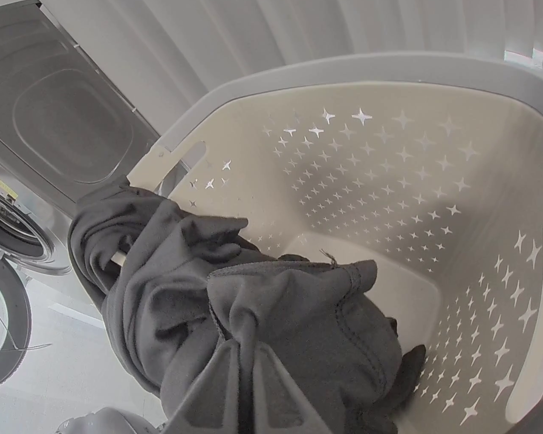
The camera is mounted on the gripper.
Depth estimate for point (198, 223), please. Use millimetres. 143
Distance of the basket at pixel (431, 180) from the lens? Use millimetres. 205
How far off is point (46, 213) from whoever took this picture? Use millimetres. 281
